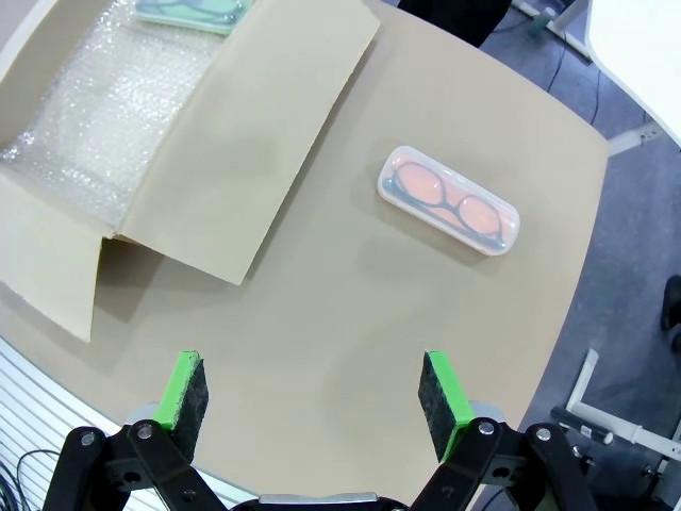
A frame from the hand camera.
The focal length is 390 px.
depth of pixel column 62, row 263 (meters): 0.28
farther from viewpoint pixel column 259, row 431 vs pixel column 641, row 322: pixel column 641, row 322
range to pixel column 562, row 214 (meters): 0.42
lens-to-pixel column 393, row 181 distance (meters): 0.39
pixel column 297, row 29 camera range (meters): 0.33
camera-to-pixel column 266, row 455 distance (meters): 0.37
